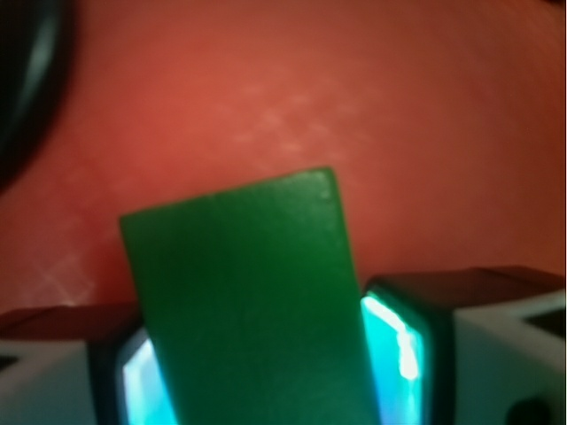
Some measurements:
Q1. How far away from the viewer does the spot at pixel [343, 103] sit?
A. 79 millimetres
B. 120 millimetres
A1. A

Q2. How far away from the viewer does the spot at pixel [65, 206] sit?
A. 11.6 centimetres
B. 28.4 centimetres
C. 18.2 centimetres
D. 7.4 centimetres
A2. D

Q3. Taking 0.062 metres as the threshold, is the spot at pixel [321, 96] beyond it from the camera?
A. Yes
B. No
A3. A

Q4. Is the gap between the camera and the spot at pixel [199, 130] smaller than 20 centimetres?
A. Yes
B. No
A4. A

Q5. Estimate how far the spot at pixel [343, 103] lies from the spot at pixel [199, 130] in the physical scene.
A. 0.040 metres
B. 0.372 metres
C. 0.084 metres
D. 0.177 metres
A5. A

